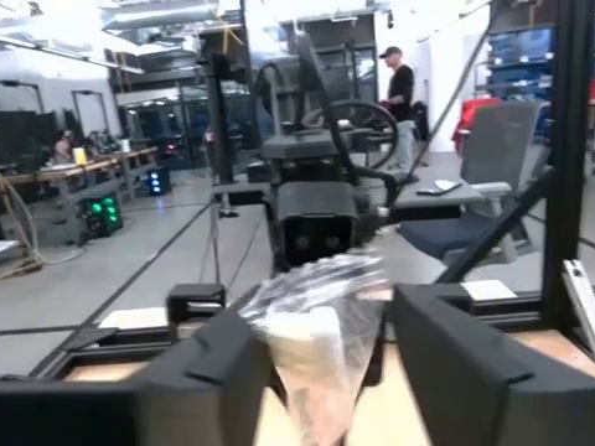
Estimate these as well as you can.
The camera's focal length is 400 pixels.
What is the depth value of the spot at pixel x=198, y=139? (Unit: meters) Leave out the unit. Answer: 5.417
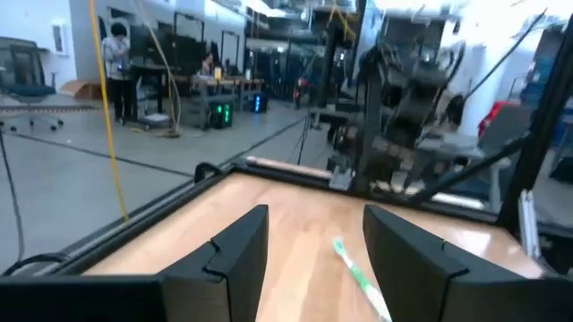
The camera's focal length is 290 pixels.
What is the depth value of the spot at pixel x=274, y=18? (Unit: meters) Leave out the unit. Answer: 5.220
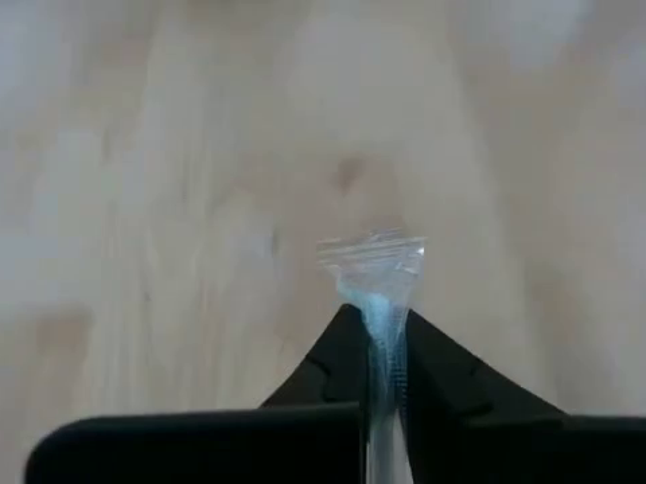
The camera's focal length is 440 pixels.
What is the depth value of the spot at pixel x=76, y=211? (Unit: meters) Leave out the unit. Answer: 0.208
